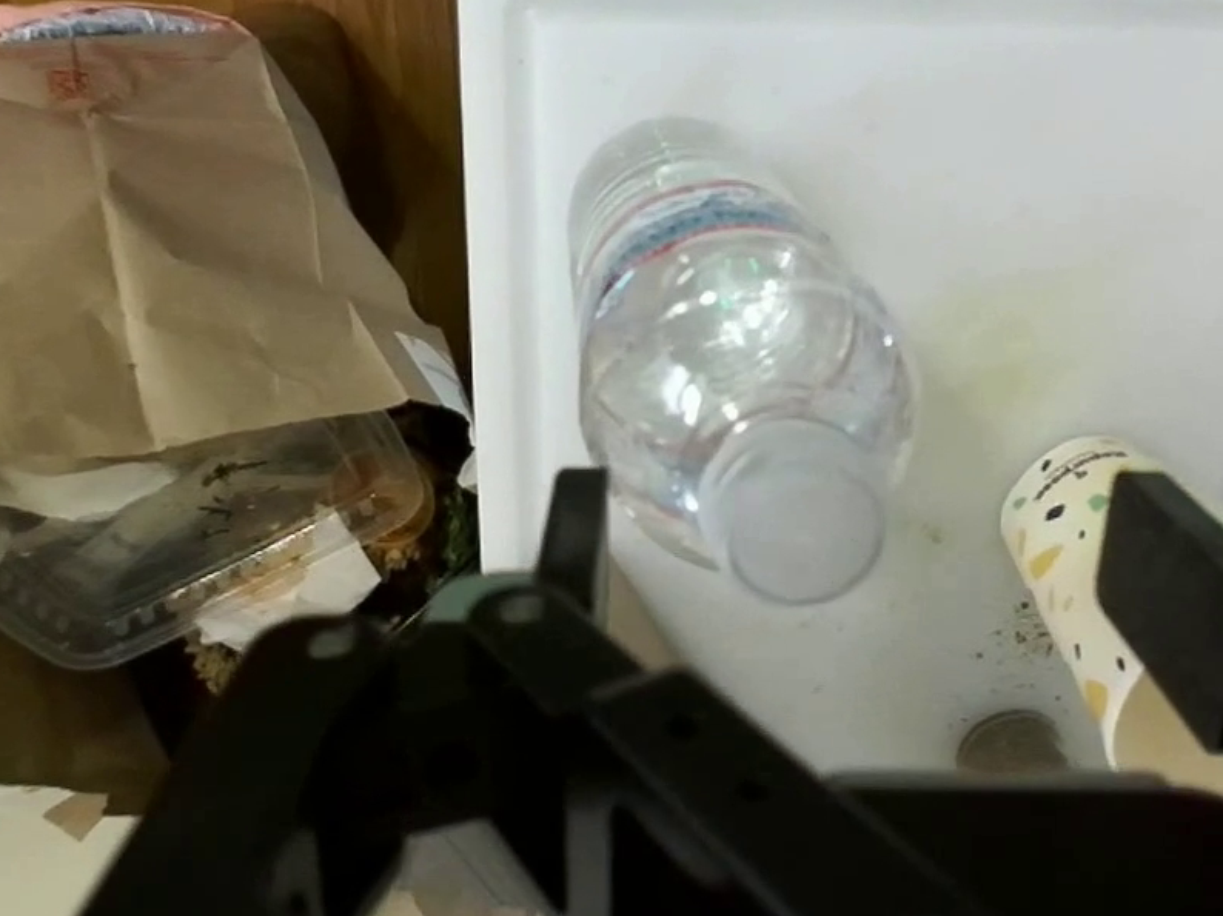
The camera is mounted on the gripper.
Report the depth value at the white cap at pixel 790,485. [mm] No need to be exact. 165
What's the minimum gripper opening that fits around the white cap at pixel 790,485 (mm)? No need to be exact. 27
